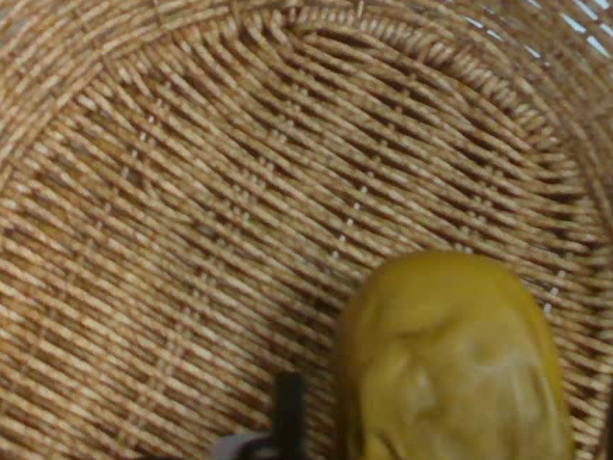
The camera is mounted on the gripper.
(1) How far are the surface at <563, 292> and the surface at <508, 115> from each other (millimeters)?
Solution: Approximately 53 mm.
(2) How far are the surface at <90, 446> and the surface at <274, 55> from each other (millimeters)?
Solution: Approximately 122 mm.
(3) How far are the surface at <240, 159> and the surface at <218, 32> from each other (millimeters)?
Solution: Approximately 38 mm.
